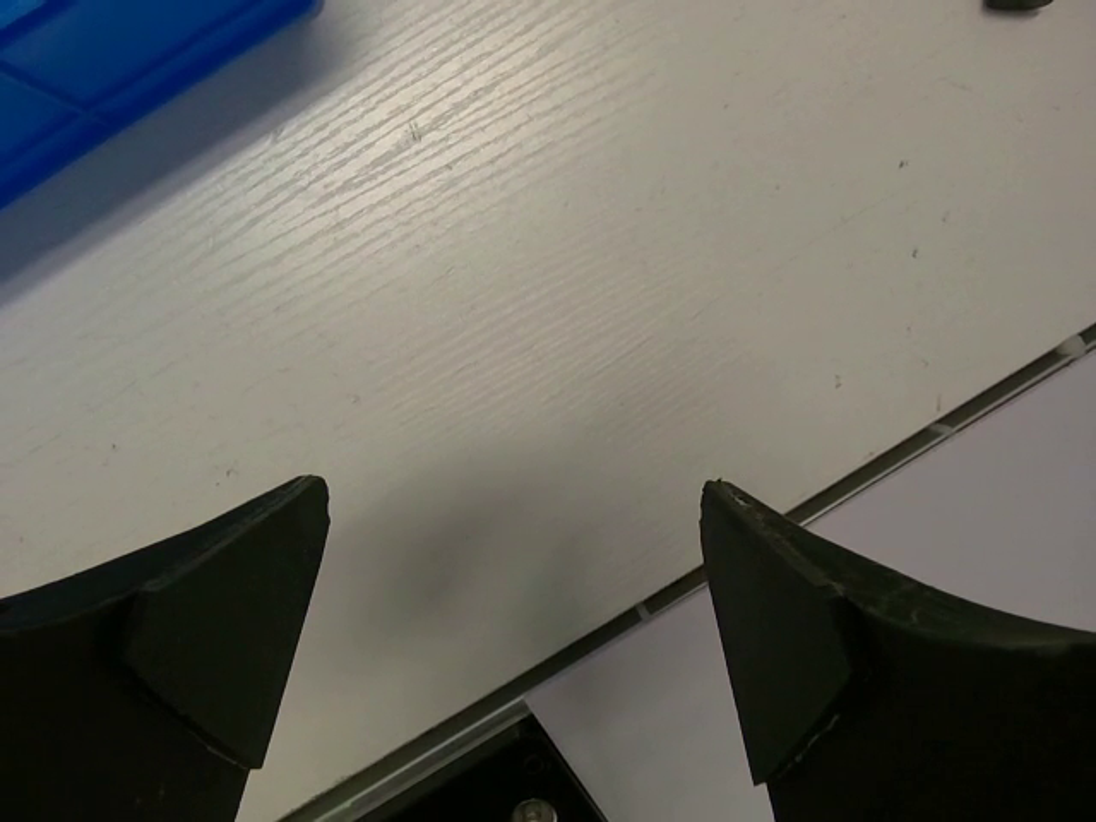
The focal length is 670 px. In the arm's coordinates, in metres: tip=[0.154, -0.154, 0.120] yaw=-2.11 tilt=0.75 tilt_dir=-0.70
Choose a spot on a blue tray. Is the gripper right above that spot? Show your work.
Blue tray: at (86, 64)
Spot straight below the gripper: (482, 420)
Gap right in the picture ~ -0.113 m
Gap up in the picture ~ 0.111 m
Picture right, in the arm's axes = (cos(yaw), sin(yaw)) = (cos(-2.11), sin(-2.11)) = (-0.513, -0.858)
Picture up, in the arm's axes = (-sin(yaw), cos(yaw)) = (0.858, -0.513)
Move = gap right * picture right + gap up * picture up = -0.113 * (-0.513, -0.858) + 0.111 * (0.858, -0.513) = (0.153, 0.040) m
Goal = tip + move = (0.154, -0.154) + (0.153, 0.040) = (0.307, -0.114) m
Distance to move = sqrt(0.153**2 + 0.040**2) = 0.158 m
Lined up (within 0.02 m)? 0.158 >= 0.02, so no
